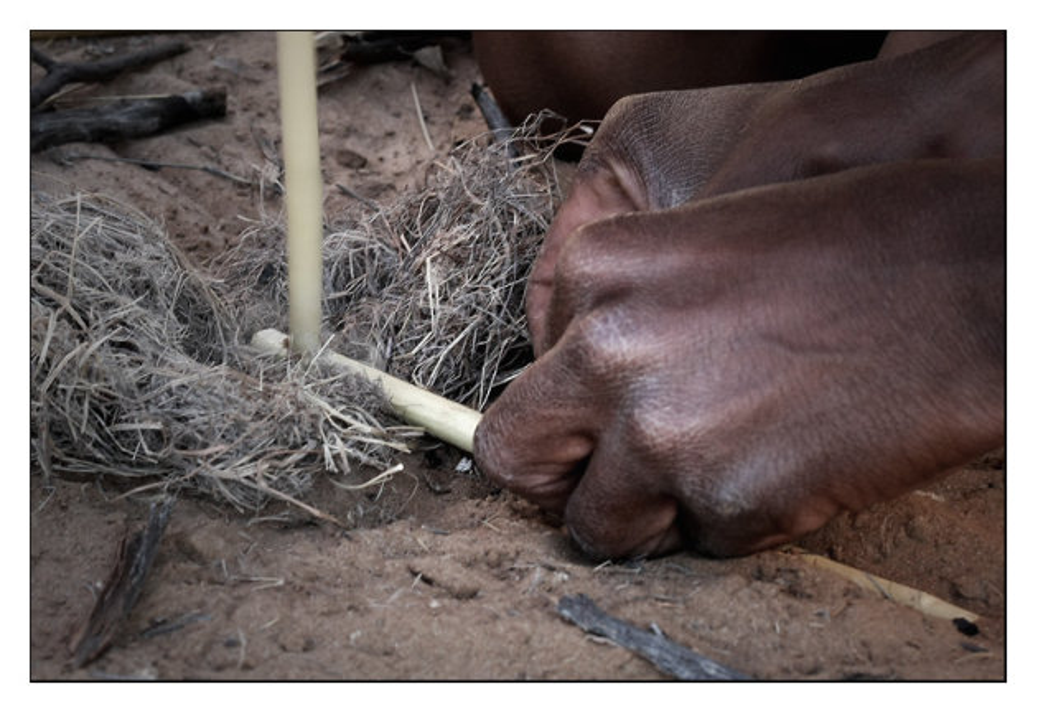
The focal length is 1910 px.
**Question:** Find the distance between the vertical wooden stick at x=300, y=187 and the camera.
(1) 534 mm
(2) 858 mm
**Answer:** (1) 534 mm

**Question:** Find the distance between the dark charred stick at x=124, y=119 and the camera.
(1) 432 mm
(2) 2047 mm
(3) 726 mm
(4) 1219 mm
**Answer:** (3) 726 mm

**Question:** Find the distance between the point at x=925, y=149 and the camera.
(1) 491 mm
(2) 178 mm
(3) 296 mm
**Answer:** (1) 491 mm

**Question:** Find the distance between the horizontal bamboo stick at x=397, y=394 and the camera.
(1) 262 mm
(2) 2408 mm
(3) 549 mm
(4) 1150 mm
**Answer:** (3) 549 mm

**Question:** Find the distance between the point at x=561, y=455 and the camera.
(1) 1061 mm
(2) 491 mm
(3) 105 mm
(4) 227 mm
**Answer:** (2) 491 mm

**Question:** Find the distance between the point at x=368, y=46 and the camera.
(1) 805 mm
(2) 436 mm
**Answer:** (1) 805 mm

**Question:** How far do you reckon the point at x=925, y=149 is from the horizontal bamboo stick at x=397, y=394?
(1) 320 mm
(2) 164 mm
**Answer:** (2) 164 mm

